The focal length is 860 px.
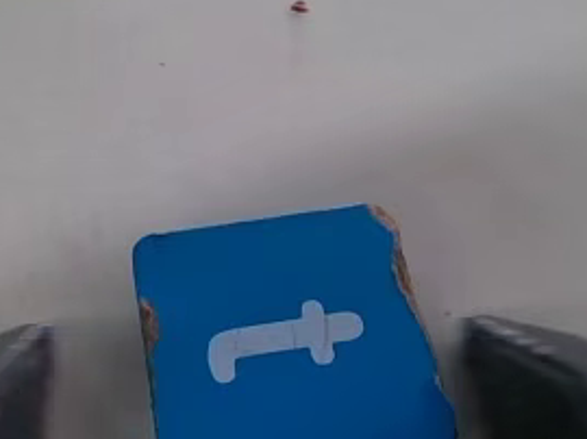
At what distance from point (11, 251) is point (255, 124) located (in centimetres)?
3.9

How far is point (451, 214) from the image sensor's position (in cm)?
11.9

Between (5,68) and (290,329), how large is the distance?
0.061 metres

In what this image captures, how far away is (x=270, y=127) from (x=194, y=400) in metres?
0.046

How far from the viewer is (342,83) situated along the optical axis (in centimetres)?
13.0

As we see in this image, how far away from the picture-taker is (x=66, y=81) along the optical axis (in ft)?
0.410

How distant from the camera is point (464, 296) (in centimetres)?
11.3

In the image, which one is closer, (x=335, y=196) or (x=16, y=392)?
(x=16, y=392)

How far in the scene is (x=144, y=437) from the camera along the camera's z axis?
9.8 cm

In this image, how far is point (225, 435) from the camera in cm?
9.1

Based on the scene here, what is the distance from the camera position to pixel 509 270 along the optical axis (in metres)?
0.115

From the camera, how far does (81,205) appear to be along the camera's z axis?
0.115 meters

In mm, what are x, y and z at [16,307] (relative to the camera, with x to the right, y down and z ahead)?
(-35, 11, 106)

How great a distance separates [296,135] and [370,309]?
3.4 centimetres

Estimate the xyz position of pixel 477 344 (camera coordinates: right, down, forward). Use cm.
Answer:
(2.2, 1.5, 10.5)

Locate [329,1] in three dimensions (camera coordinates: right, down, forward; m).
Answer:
(0.005, -0.034, 0.138)

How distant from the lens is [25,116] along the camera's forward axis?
4.77 inches

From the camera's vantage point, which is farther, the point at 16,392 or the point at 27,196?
the point at 27,196

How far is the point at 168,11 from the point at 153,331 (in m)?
0.056

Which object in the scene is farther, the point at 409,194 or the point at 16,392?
the point at 409,194
